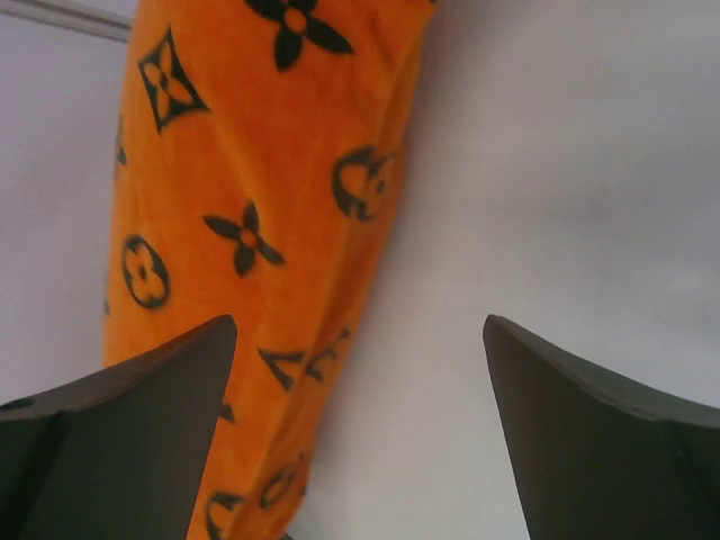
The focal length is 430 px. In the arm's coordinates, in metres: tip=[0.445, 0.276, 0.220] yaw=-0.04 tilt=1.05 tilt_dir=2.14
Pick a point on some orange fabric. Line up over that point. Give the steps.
Orange fabric: pixel (266, 107)
Spot straight below the gripper: (474, 302)
Gap right in the image: about -0.131 m
Gap up in the image: about 0.111 m
Image right, in the arm's axes = (cos(yaw), sin(yaw)) = (cos(-0.04), sin(-0.04)) = (0.999, -0.040)
Image up, in the arm's axes = (-sin(yaw), cos(yaw)) = (0.040, 0.999)
Move = gap right * image right + gap up * image up = -0.131 * (0.999, -0.040) + 0.111 * (0.040, 0.999) = (-0.126, 0.116) m
New position = tip + move = (0.445, 0.276) + (-0.126, 0.116) = (0.319, 0.392) m
Length of the move = sqrt((-0.126)^2 + 0.116^2) = 0.171 m
Lined up before moving (within 0.02 m)? 0.171 >= 0.02, so no
